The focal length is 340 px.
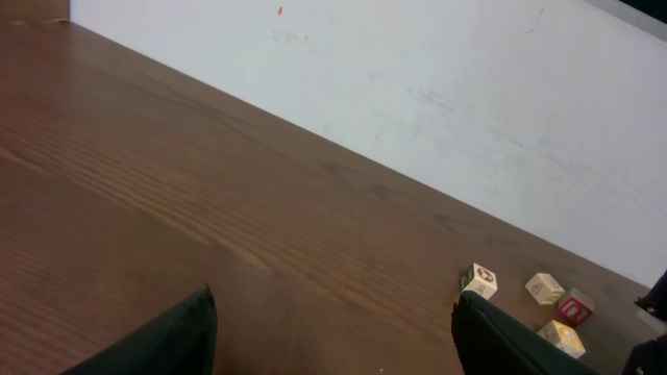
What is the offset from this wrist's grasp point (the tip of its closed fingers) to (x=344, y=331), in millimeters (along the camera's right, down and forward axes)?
(9, 93, 203)

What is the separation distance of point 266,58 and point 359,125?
19.2 centimetres

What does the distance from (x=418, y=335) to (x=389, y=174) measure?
12.54 inches

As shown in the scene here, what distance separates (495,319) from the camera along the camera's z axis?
0.075 meters

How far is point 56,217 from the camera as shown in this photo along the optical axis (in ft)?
0.902

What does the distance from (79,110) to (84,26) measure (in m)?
0.298

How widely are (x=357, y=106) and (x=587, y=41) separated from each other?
34.7cm

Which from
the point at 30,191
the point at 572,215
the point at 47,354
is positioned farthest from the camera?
the point at 572,215

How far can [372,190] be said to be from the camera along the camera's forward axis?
1.729ft

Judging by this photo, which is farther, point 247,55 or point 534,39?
point 247,55

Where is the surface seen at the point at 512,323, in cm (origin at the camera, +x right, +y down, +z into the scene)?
(3.8, 2.9, 7.2)

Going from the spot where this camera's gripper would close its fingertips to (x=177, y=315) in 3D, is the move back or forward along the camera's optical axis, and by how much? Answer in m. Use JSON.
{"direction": "back", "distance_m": 0.019}

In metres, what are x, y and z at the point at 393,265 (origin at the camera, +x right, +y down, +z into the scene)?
(0.068, 0.090, 0.399)

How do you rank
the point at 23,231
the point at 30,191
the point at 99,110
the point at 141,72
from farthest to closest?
1. the point at 141,72
2. the point at 99,110
3. the point at 30,191
4. the point at 23,231

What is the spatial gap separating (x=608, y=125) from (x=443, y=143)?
254 millimetres

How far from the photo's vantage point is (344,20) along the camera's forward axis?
0.520 metres

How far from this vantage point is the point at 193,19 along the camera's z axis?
553mm

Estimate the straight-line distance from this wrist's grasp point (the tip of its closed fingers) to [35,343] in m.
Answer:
0.217

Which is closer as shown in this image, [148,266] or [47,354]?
[47,354]

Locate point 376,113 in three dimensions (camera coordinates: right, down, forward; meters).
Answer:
(0.070, -0.129, 0.579)

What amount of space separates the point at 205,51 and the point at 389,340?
0.531m

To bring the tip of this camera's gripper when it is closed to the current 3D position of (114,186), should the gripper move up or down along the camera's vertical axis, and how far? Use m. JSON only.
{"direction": "up", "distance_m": 0.035}

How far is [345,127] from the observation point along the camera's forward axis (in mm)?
598

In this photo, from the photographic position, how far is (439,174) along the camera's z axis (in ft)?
2.011

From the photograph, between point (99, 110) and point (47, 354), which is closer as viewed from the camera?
point (47, 354)

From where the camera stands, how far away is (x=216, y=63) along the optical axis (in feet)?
1.905

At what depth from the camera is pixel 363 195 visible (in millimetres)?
503
